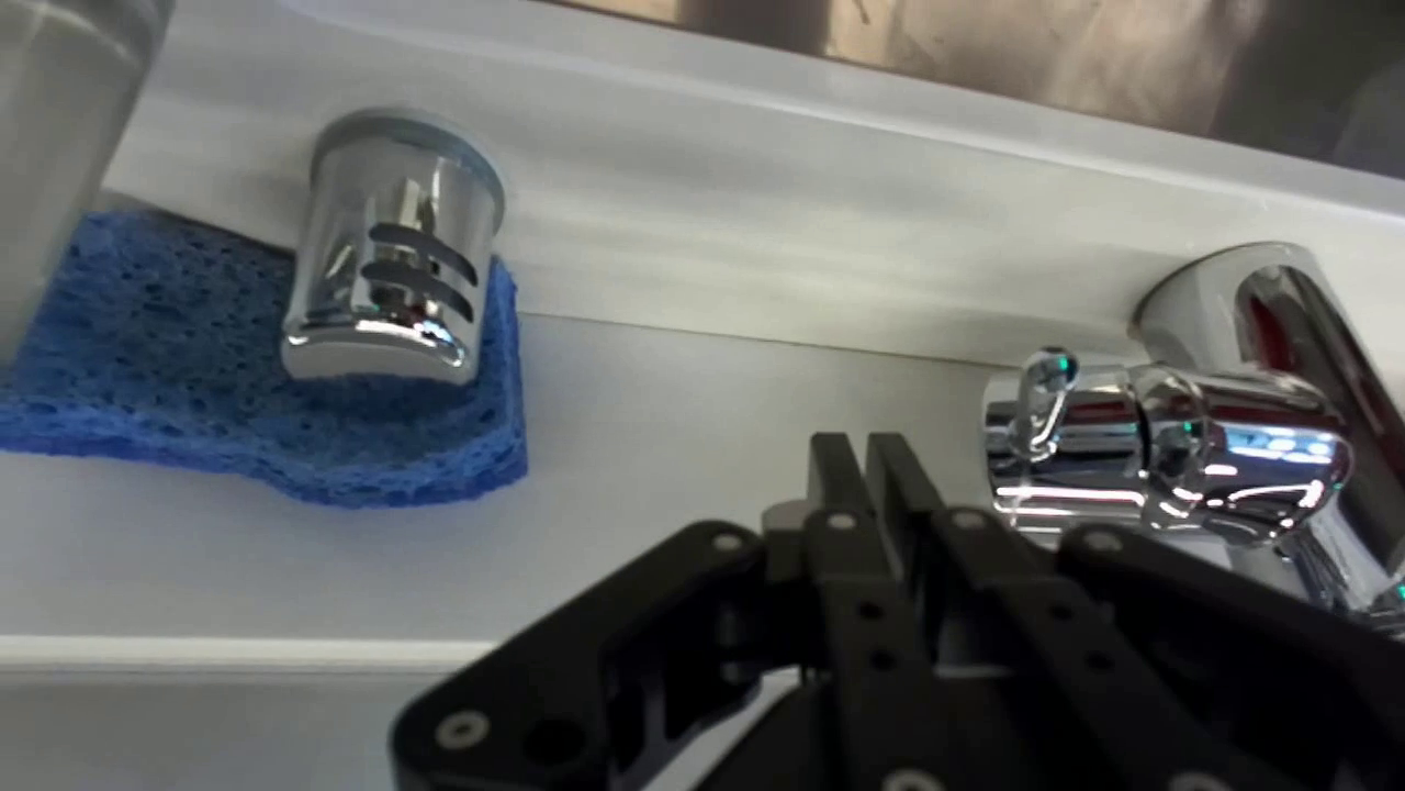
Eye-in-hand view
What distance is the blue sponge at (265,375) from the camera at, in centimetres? 19
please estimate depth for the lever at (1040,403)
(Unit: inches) 8
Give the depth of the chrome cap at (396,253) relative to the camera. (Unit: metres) 0.17
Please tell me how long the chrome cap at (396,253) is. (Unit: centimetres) 6
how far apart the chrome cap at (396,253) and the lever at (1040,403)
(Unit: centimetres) 16
